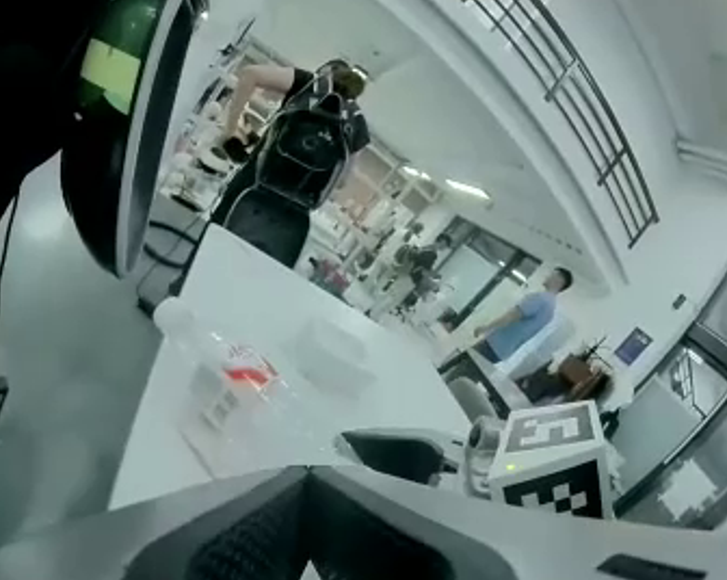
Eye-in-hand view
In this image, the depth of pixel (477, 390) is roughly 3.0 feet.
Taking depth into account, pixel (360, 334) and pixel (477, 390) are 1.4 feet apart.
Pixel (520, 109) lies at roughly 9.2 feet from the camera.
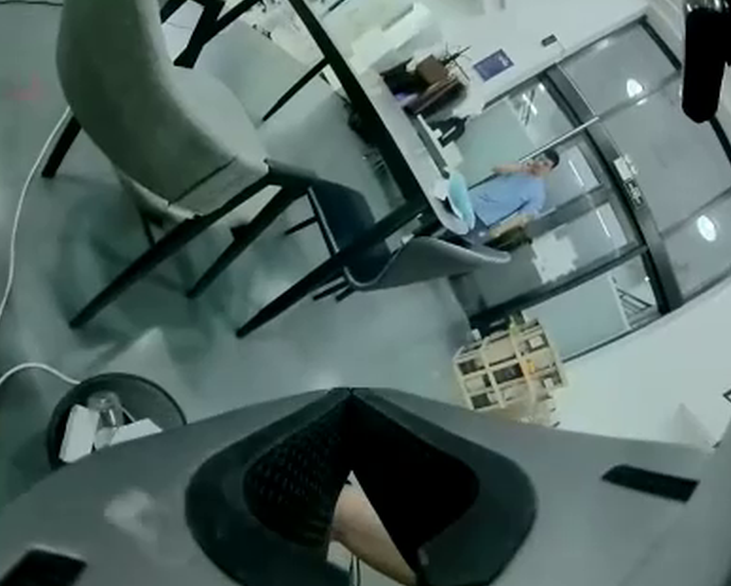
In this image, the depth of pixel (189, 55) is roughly 1.5 feet.
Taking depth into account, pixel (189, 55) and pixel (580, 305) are 13.9 feet apart.
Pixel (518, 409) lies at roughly 9.3 feet from the camera.
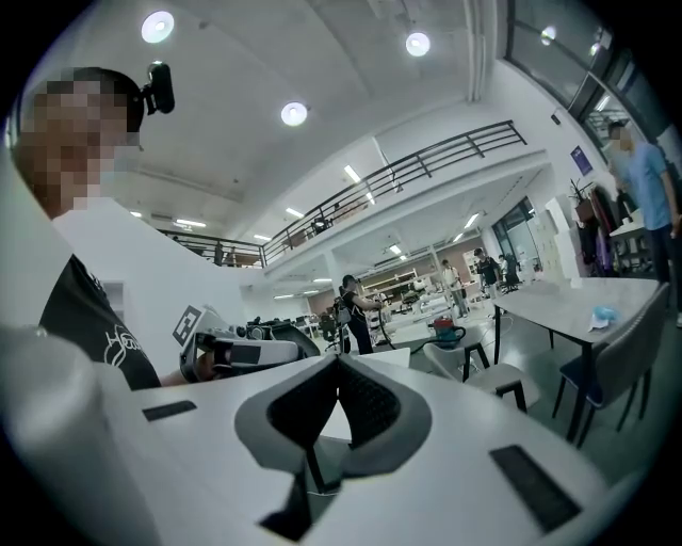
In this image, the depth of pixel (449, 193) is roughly 8.0 feet.
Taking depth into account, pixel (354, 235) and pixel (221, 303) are 9.1 feet apart.
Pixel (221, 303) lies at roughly 7.0 feet from the camera.
